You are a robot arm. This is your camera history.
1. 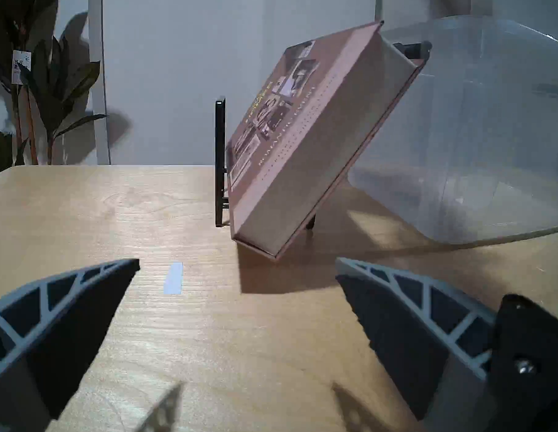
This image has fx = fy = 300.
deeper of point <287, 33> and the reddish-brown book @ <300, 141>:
point <287, 33>
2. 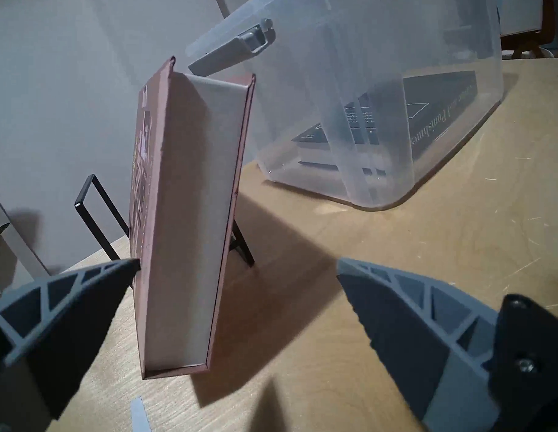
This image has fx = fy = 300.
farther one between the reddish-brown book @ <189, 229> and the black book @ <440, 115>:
black book
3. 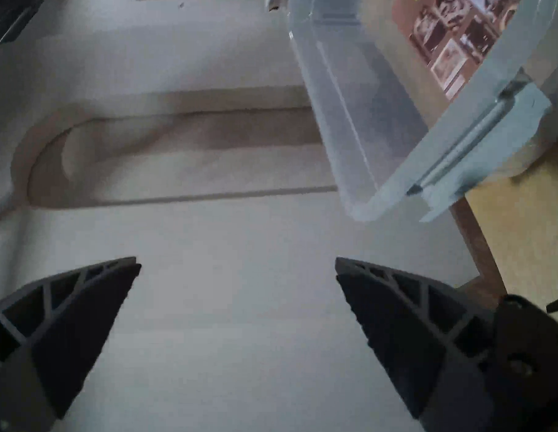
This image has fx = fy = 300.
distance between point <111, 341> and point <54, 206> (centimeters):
78.9
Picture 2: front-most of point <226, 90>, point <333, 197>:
point <226, 90>
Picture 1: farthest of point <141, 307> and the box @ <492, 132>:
box @ <492, 132>
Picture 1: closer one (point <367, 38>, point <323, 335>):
point <367, 38>
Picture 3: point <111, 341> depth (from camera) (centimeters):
114.0
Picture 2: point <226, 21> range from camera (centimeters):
25.5
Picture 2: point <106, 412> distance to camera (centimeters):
20.7
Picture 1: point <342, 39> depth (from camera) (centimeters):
20.8
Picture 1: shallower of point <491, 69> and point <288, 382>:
point <288, 382>
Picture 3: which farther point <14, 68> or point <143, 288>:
point <14, 68>
